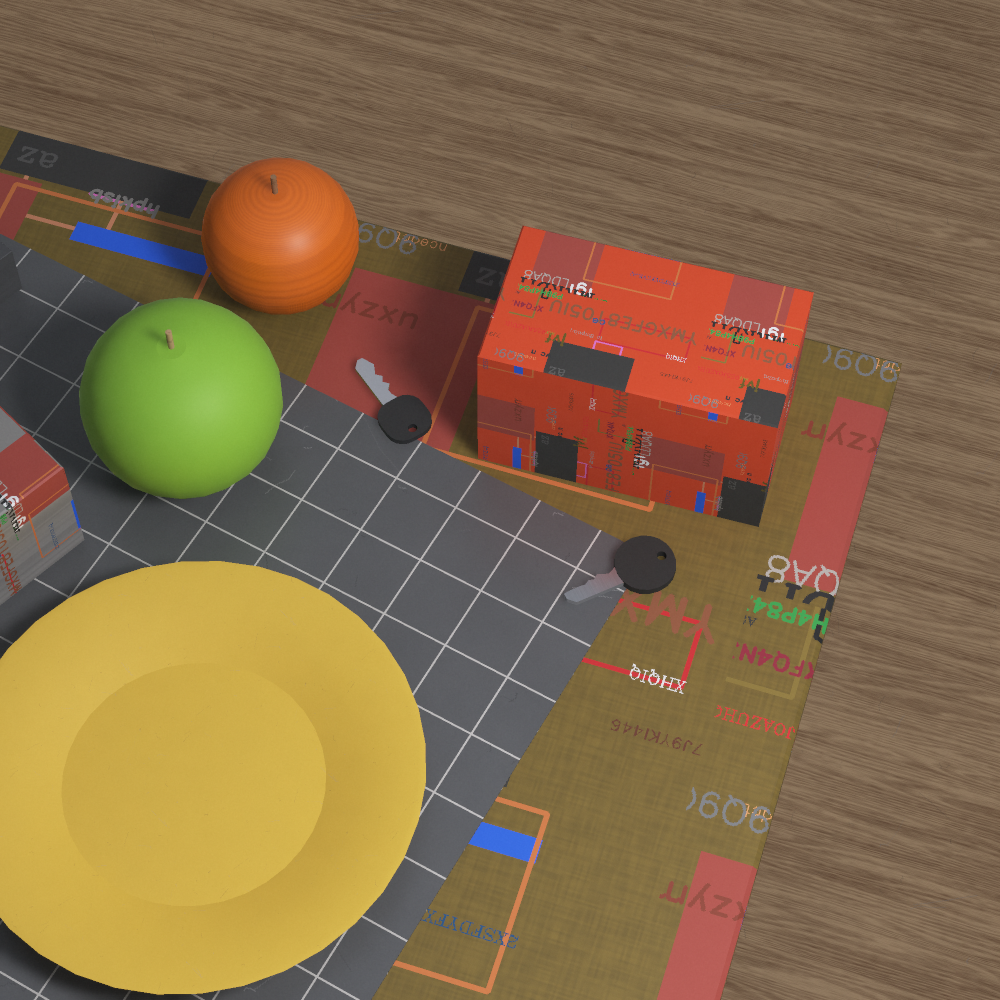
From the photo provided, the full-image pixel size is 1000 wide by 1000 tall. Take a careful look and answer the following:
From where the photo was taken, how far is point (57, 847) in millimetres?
928

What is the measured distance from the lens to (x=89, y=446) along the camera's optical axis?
1026 millimetres

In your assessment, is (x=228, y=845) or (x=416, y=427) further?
(x=416, y=427)

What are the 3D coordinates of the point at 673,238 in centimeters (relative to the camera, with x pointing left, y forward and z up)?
(-15.3, 216.7, 23.1)

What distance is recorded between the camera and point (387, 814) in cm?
92.7

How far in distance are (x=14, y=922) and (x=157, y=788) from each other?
0.251 feet

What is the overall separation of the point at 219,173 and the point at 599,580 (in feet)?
4.221

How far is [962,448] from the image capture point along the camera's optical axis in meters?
2.059

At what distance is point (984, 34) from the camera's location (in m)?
2.288

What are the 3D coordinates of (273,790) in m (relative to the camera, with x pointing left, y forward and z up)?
(0.087, 0.943, -0.112)

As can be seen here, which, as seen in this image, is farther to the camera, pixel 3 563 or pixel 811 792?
pixel 811 792

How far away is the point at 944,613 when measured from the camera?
1979 millimetres

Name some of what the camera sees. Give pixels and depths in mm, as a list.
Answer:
- key (632,570): 993 mm
- plate (200,777): 946 mm

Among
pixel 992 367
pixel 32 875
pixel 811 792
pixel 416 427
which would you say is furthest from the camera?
pixel 992 367

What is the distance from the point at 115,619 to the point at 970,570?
3.807 feet

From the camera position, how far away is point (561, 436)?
99.1cm

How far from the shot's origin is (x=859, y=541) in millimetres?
2013

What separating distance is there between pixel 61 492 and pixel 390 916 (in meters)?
0.211
